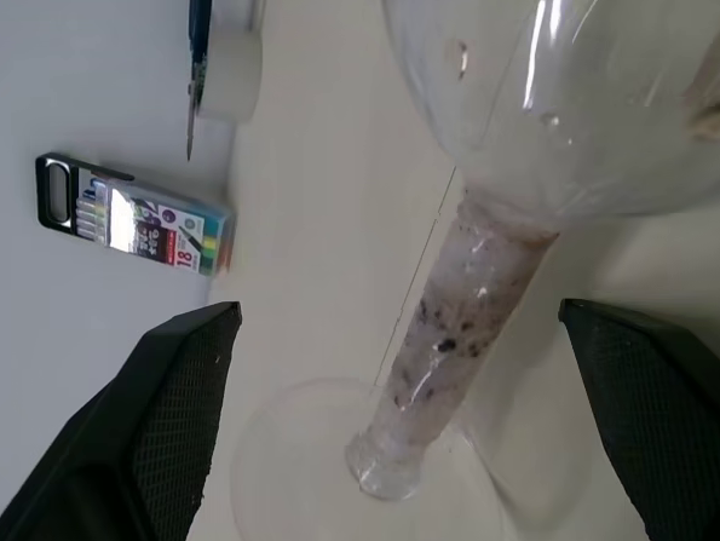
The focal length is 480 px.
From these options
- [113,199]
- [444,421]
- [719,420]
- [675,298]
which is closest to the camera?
[719,420]

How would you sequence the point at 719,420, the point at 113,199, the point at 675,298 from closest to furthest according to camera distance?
the point at 719,420 < the point at 675,298 < the point at 113,199

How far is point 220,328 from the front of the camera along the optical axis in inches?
3.51

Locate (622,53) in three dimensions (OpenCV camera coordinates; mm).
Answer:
(36, -29, 65)

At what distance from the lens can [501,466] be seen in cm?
12.2

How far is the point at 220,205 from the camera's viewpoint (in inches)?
18.11

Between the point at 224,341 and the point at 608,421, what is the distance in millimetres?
72

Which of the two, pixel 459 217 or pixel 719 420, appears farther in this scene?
pixel 459 217

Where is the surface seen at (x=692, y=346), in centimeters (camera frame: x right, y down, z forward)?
(5.0, 1.2, 7.2)

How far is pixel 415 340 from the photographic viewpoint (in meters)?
0.110

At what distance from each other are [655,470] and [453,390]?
0.150 feet

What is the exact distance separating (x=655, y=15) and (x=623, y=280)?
4.7 cm

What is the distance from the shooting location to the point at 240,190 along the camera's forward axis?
0.452 meters

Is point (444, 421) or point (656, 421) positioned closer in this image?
point (656, 421)

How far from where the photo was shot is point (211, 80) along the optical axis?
38.2 centimetres

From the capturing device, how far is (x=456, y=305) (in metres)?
0.099

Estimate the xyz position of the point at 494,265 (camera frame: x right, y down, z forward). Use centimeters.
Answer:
(2.6, -0.1, 9.3)

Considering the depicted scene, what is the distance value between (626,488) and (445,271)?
4.9 cm

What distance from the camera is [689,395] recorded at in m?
0.066

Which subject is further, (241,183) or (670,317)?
(241,183)

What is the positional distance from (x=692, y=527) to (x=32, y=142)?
1.740 feet

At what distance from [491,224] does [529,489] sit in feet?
0.212

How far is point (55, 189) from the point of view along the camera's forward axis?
44.8 cm
